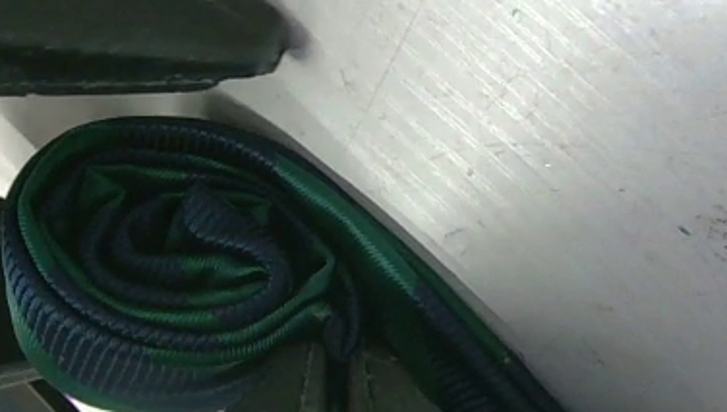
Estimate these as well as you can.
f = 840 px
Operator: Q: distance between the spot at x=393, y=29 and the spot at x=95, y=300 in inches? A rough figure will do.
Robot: ~2 inches
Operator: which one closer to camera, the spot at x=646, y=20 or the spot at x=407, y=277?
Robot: the spot at x=646, y=20
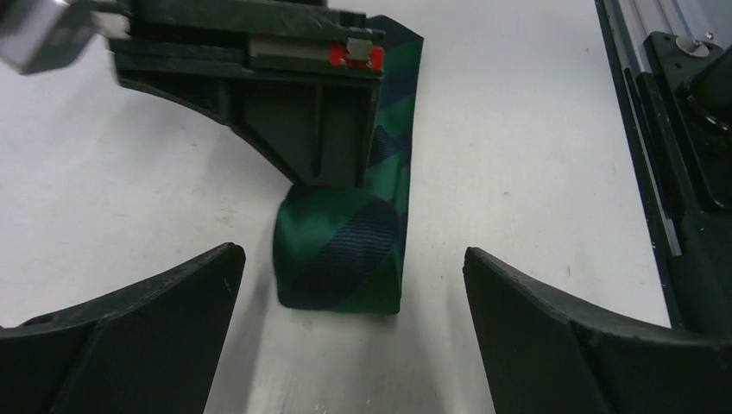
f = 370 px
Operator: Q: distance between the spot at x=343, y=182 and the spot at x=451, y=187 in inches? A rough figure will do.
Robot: ~3 inches
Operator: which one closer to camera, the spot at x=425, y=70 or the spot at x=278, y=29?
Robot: the spot at x=278, y=29
